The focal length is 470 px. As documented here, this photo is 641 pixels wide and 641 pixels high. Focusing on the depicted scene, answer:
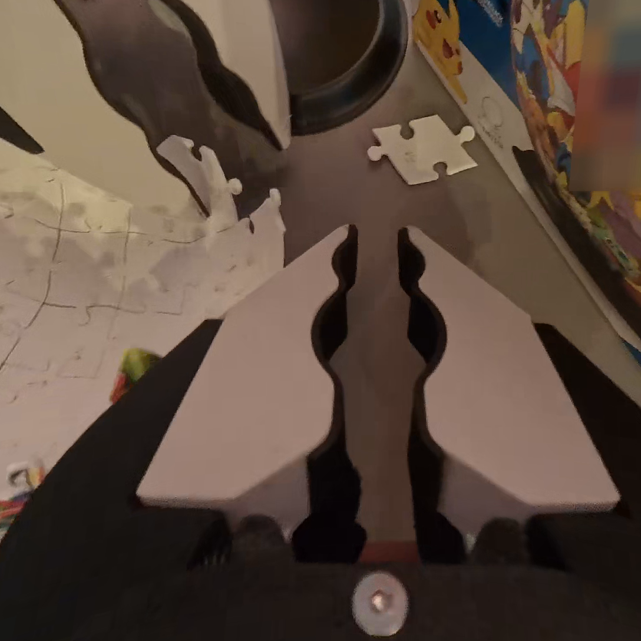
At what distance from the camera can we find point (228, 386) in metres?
0.084

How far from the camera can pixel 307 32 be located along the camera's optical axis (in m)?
0.182

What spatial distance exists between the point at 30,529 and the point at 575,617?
65 mm

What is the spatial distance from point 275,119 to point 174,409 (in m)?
0.117

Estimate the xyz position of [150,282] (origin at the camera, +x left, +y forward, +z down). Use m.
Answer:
(0.058, 0.174, -0.015)

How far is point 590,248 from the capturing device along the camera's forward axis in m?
0.141

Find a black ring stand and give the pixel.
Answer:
[340, 30]

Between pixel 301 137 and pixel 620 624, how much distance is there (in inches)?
7.21

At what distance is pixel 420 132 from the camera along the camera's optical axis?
0.179m

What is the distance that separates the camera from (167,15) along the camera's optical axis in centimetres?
19.2

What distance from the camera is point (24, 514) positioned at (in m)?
0.069

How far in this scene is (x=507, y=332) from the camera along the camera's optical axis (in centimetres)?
8.9

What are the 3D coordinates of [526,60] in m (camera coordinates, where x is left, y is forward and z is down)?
(-0.056, 0.116, -0.070)

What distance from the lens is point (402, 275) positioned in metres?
0.130
